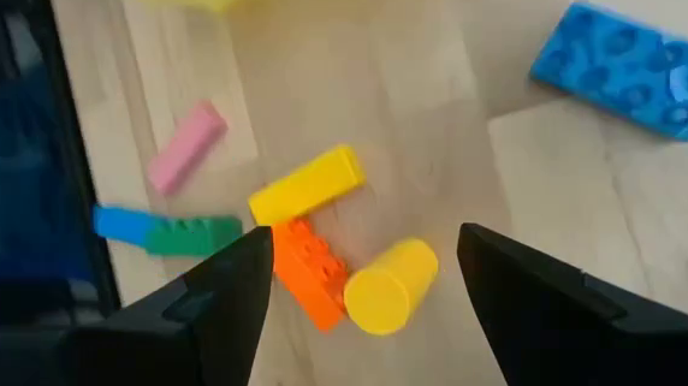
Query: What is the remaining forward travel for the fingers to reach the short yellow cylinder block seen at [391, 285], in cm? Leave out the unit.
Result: 3.7
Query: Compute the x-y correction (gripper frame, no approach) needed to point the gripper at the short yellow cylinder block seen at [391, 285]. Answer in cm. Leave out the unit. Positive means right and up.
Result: (+1.5, -3.9)
